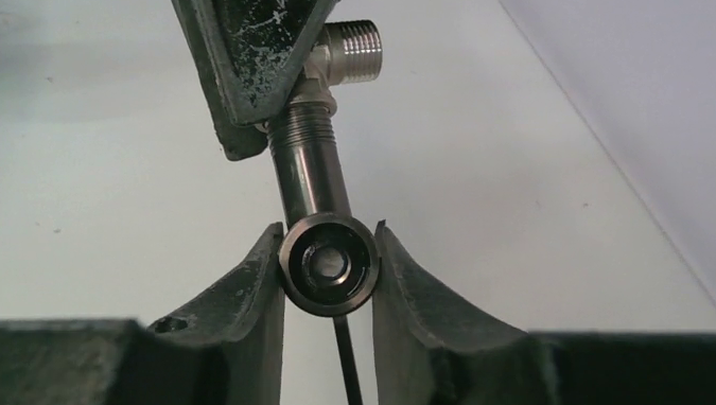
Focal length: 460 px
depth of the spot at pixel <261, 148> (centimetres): 14.7
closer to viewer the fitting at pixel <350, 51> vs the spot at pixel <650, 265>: fitting at pixel <350, 51>
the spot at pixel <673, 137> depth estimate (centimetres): 58.4
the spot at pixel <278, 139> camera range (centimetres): 12.9
